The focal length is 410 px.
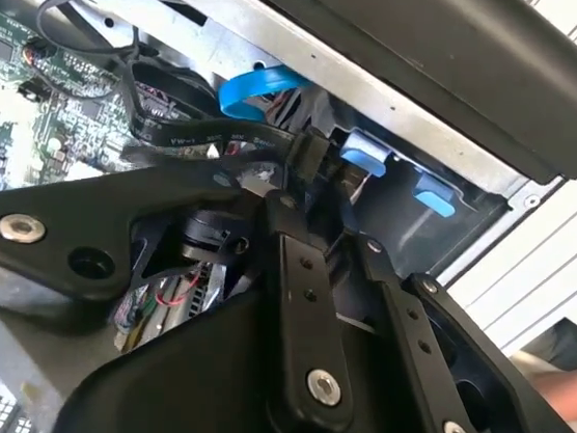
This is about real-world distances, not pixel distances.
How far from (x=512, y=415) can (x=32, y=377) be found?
0.091m

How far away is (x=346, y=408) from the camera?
0.066m

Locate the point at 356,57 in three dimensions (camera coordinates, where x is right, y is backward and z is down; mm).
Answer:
(19, -113, -44)

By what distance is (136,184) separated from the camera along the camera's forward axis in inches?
3.73

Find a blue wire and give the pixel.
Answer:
(259, 88)

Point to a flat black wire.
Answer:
[188, 141]

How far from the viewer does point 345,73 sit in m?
0.116

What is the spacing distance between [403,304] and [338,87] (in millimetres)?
63

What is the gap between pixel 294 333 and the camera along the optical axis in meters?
0.074

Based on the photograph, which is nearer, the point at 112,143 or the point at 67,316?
the point at 67,316

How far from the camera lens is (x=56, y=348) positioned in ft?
0.218

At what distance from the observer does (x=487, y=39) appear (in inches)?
4.39

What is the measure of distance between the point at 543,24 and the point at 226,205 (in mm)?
104

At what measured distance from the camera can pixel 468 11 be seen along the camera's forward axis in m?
0.109

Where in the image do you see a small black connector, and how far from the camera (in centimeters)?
[316,158], 12.4 centimeters

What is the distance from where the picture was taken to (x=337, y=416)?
64mm

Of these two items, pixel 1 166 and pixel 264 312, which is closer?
pixel 264 312

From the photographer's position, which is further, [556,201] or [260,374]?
[556,201]

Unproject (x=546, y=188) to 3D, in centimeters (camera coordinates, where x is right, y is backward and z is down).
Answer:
(8.7, -13.6, -0.9)
